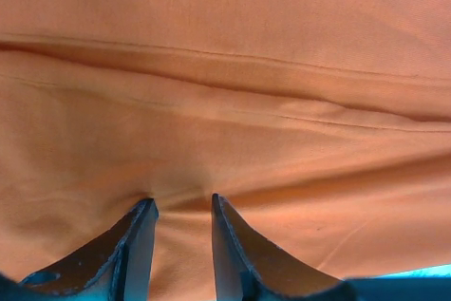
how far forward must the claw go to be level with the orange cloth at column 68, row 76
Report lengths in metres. Along where the gripper points, the separation between its tips and the orange cloth is 0.015 m.
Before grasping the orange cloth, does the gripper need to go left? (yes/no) yes
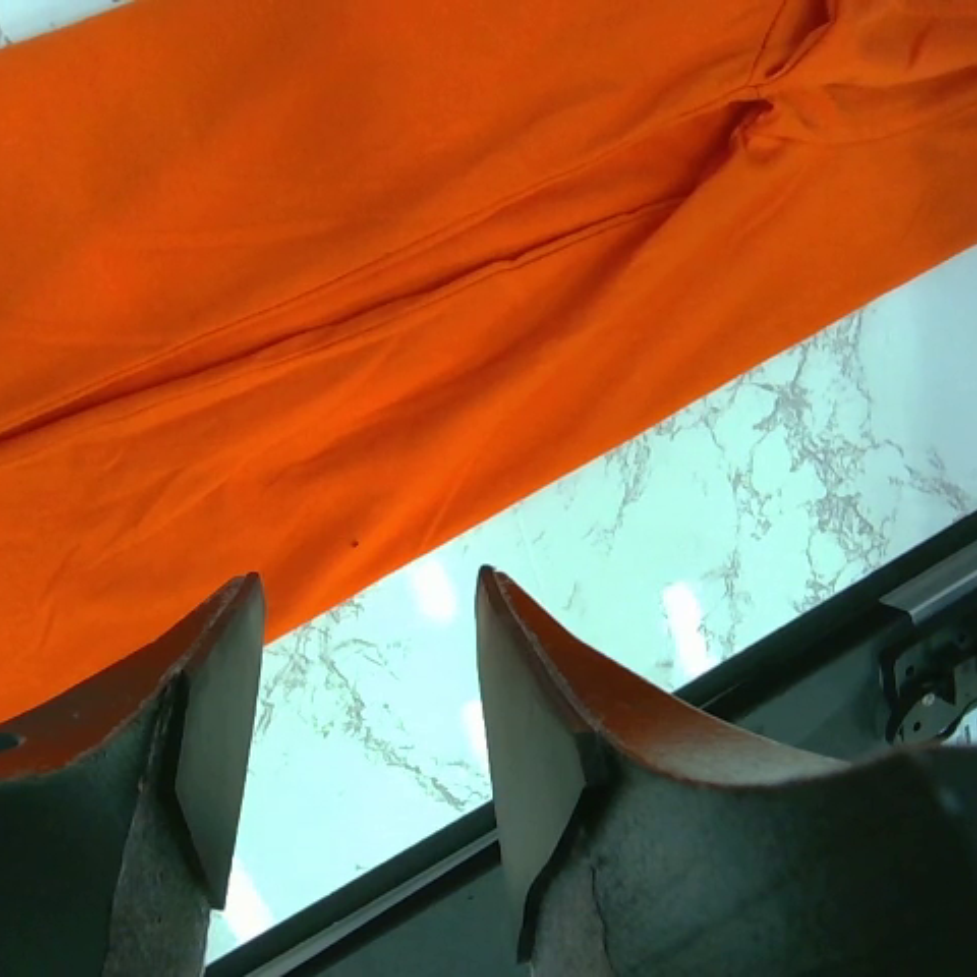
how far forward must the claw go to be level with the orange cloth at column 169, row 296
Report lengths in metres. Along where the gripper points, the separation between its tips and the orange cloth is 0.145 m.
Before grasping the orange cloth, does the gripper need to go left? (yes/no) yes
